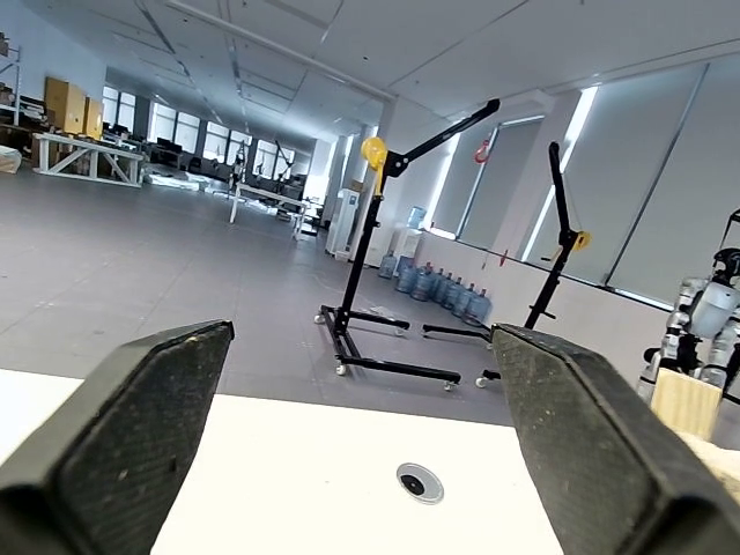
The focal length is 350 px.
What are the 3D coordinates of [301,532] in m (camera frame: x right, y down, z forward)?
(-0.060, 0.203, 0.311)

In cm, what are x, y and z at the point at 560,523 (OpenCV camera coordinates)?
(3.6, 4.2, 6.7)

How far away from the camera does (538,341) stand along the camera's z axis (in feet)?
0.255

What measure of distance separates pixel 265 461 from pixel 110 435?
0.360 meters

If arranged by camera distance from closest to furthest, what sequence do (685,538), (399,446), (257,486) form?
(685,538), (257,486), (399,446)

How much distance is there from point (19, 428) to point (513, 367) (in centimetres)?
43.9

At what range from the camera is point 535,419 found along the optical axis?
0.076m

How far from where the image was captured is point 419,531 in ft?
1.144

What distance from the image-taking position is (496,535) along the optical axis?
1.222ft

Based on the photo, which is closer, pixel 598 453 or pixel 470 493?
pixel 598 453

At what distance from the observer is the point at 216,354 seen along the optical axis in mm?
88

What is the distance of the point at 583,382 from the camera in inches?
2.48

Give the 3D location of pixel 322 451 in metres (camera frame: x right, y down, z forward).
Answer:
(-0.056, 0.175, 0.413)

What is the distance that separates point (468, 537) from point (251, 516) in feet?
0.714

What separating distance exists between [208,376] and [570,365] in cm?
7.9

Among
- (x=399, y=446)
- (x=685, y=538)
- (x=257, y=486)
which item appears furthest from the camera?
(x=399, y=446)

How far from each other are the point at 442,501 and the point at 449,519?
0.023 meters

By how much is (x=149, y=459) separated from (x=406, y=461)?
0.424m

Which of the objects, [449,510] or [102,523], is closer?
[102,523]

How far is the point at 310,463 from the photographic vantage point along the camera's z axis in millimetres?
391

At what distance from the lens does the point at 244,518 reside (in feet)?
1.008

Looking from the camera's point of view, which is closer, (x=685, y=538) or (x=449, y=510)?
(x=685, y=538)

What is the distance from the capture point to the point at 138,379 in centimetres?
6.0
